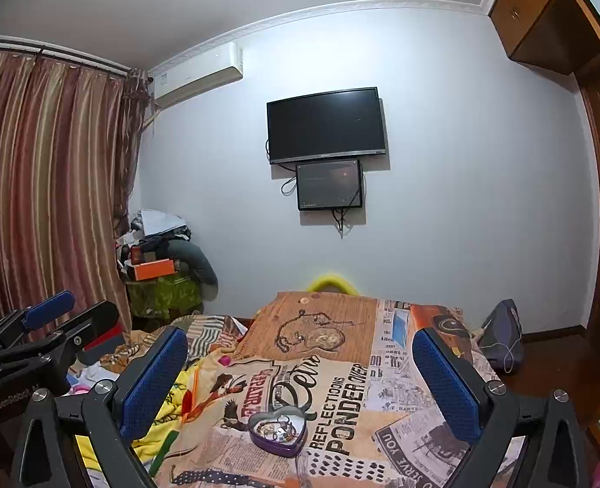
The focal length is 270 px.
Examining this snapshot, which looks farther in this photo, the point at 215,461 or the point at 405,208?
the point at 405,208

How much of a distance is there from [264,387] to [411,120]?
1.619m

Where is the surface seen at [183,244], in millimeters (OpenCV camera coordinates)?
(-815, -3, 1752)

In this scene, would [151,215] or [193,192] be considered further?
[193,192]

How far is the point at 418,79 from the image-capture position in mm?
1376

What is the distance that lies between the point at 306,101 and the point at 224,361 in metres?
1.529

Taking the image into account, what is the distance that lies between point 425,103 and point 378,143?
45.1 centimetres

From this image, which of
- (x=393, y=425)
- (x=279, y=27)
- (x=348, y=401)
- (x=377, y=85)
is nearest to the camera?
(x=393, y=425)

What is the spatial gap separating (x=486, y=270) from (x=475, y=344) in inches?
38.92

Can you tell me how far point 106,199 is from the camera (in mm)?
1699

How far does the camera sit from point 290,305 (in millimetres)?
971

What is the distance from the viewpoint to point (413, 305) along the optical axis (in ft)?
3.037

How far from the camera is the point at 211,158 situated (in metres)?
1.873

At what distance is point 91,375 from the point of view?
679 millimetres

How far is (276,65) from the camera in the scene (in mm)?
1639

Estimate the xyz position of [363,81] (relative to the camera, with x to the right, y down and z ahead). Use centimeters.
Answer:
(41.5, -107.2, 148.8)

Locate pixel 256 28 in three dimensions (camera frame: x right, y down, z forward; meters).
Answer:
(-0.343, -1.746, 1.622)

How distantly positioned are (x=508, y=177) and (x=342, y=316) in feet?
4.643

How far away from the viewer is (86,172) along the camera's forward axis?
4.947 feet

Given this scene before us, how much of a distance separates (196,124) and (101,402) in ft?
7.303

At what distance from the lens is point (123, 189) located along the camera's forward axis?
1.923m

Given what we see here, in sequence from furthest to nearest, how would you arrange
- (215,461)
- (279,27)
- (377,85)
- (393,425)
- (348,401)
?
1. (279,27)
2. (377,85)
3. (348,401)
4. (393,425)
5. (215,461)

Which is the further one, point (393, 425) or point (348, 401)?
point (348, 401)
